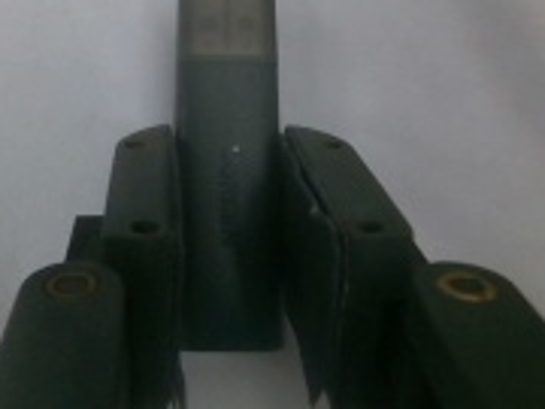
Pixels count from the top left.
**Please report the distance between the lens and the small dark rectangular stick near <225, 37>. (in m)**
0.09 meters.

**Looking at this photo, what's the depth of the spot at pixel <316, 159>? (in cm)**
9 centimeters.

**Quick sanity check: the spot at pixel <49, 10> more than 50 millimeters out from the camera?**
Yes.

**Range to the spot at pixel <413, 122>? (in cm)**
13 centimeters.

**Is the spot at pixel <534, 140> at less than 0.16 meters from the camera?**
Yes.

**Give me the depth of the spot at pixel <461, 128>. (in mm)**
127 millimeters.

